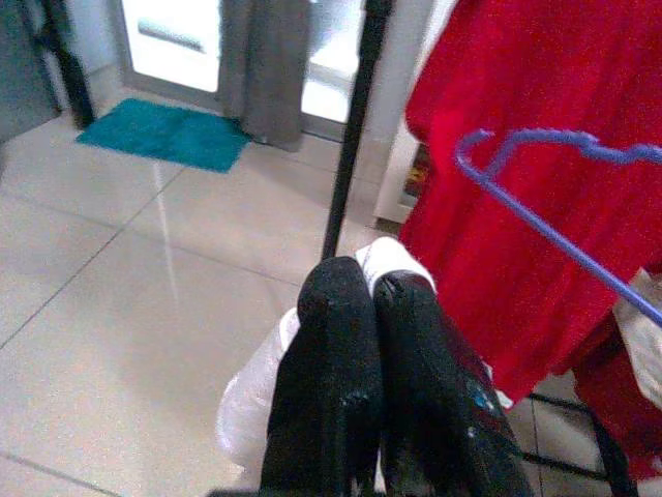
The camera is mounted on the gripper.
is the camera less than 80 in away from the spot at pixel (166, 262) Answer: Yep.
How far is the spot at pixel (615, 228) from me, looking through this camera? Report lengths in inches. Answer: Somewhere near 18.0 in.
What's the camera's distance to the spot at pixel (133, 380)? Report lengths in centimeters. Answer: Approximately 82.7 cm.
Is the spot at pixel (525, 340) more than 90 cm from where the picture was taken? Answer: Nope.
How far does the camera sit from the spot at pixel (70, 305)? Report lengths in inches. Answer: 35.9 in from the camera.
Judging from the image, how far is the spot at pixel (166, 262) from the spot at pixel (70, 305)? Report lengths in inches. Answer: Somewhere around 8.7 in.
